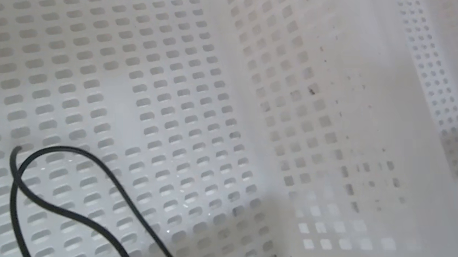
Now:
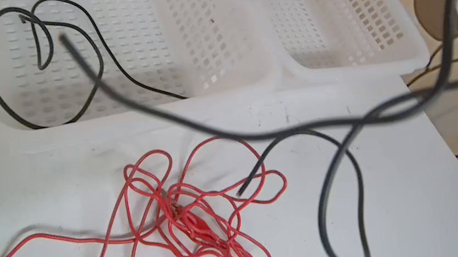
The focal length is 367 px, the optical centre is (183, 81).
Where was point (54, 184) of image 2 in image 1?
out of view
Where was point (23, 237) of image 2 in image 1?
out of view
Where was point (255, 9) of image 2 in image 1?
[432, 172]
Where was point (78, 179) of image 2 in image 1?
out of view
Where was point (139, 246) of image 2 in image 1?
out of view
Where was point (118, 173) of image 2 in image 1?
out of view
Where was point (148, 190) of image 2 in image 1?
out of view
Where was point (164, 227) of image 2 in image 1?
out of view
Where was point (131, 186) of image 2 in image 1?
out of view
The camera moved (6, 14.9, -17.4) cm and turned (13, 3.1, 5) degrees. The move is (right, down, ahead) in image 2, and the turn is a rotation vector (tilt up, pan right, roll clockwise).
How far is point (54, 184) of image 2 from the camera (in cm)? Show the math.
In image 1: out of view, so can't triangulate
Depth: about 31.5 cm
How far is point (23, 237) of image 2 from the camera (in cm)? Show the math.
In image 1: out of view, so can't triangulate
Depth: about 28.6 cm
